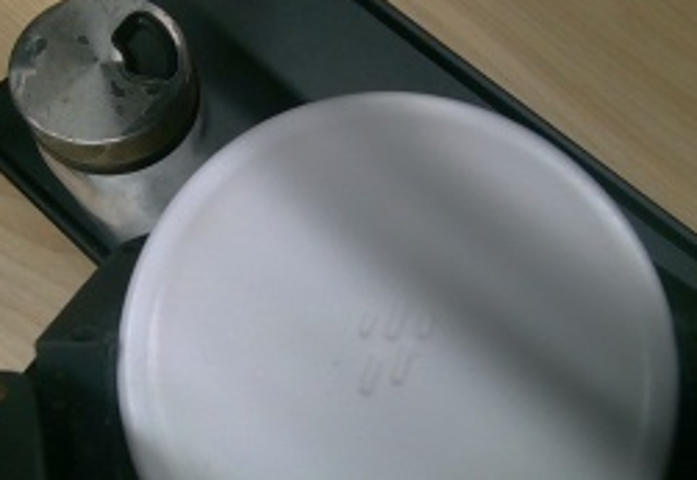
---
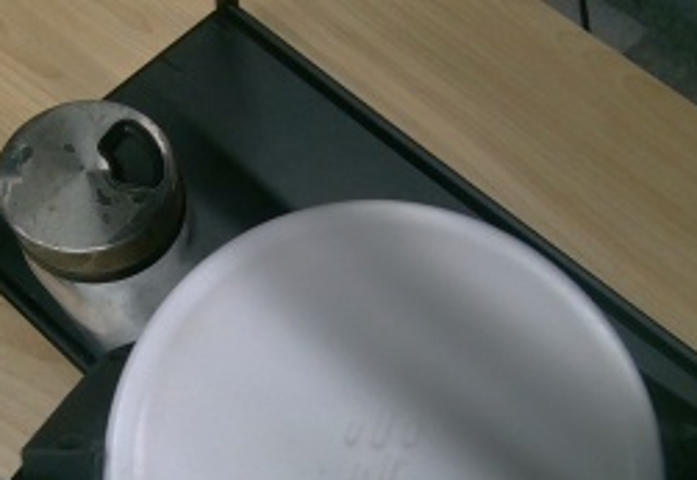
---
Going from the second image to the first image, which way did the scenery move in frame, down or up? up
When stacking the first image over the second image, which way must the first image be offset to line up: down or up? down
